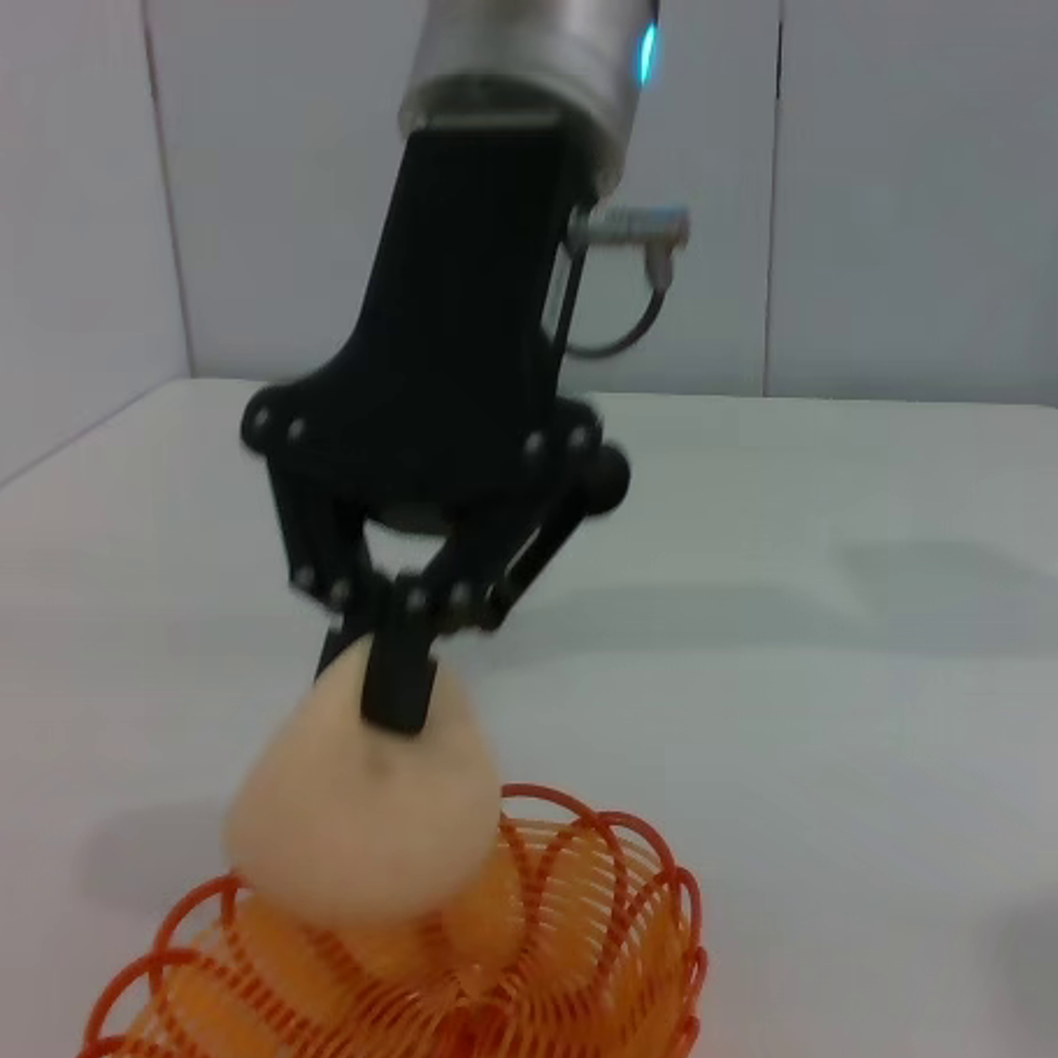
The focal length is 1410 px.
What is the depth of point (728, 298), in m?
0.87
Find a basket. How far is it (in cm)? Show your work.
Position in the image: (540, 998)
Opposite edges: (152, 951), (703, 951)
Size in pixels = 703 - 152 = 551 px
Physical size ≈ 13.6 cm
Depth = focal length * physical size / size in pixels = 1410 * 13.6 / 551 = 34.8 cm
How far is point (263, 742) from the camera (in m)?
0.52
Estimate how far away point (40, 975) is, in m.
0.40
